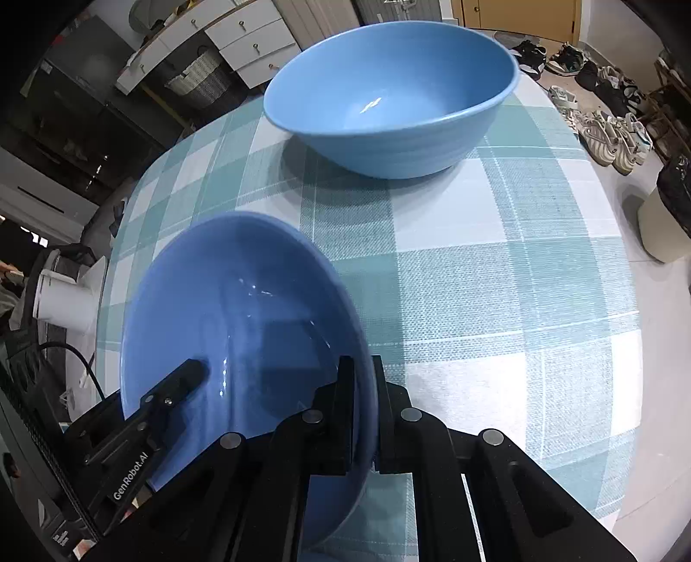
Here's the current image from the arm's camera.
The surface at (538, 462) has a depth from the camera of 4.5 inches.
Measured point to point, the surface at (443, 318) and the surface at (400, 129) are 4.3 inches apart.
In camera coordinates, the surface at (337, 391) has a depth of 3.5 inches.
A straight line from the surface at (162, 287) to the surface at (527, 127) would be 12.5 inches long.
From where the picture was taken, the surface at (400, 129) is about 3.7 inches away.
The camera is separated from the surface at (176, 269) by 5.2 inches.
